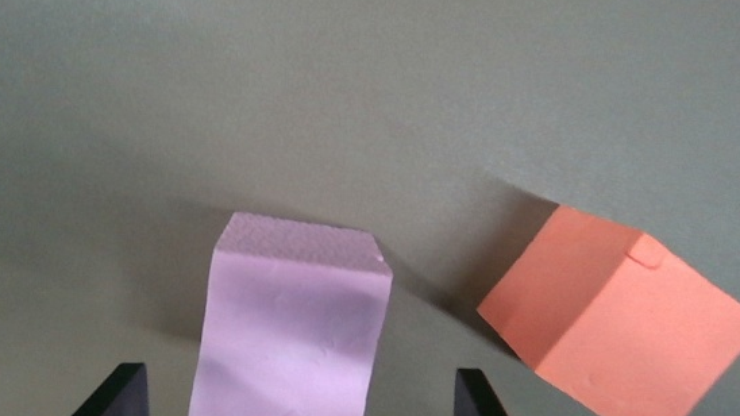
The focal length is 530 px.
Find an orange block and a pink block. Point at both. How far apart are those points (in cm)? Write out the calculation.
Orange block: pixel (598, 308), depth ≈ 17.9 cm
Pink block: pixel (299, 291), depth ≈ 17.2 cm
Difference in the image plane ≈ 10.3 cm
Depth difference = 17.9 − 17.2 = 0.7 cm
Total distance = √(difference in the image plane² + depth difference²) = √(10.3² + 0.7²) = 10.3 cm
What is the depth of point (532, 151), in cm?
23.0
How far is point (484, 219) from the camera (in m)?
0.233
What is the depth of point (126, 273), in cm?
22.5
